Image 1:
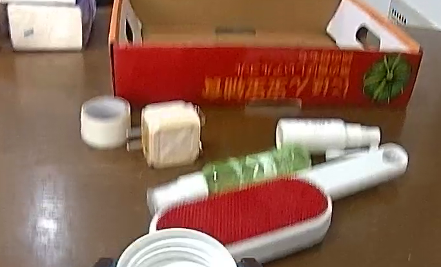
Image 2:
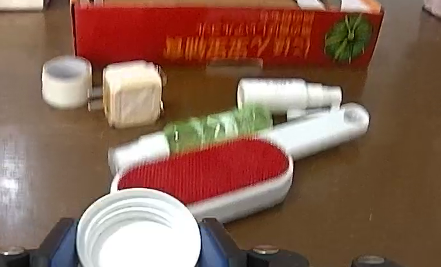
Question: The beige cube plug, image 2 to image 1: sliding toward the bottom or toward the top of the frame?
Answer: Toward the bottom.

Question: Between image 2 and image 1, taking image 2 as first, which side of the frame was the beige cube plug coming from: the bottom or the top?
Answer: The top.

